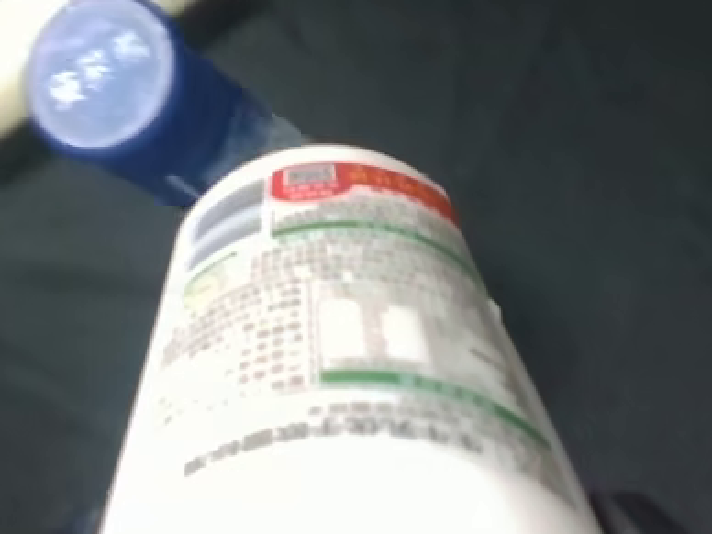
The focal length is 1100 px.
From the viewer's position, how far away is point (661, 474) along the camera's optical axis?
426mm

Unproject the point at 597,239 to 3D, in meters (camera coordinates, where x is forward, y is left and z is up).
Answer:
(0.450, -0.096, 0.011)

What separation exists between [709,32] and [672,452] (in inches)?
6.62

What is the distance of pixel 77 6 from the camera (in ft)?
1.004

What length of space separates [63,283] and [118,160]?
209mm

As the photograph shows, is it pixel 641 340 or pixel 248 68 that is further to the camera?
pixel 248 68

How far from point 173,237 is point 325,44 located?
4.35 inches

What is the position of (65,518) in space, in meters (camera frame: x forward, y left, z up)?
(0.478, 0.127, -0.110)

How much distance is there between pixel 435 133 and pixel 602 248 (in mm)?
86

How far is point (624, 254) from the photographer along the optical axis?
1.465 feet

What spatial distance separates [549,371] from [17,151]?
0.262 m

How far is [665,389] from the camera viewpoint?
43.2cm

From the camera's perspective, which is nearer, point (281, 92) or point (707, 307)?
point (707, 307)

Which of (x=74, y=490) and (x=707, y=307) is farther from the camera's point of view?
(x=74, y=490)

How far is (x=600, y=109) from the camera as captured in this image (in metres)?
0.461

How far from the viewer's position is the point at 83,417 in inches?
19.15

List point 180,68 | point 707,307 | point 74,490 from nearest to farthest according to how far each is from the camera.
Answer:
point 180,68 < point 707,307 < point 74,490

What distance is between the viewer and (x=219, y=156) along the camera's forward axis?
34.0cm

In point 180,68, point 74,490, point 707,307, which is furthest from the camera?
point 74,490

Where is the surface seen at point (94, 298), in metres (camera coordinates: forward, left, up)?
(0.496, 0.119, -0.014)

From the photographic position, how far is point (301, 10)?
50.3cm

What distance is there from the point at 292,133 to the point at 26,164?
0.581ft

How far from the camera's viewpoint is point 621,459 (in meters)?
0.430
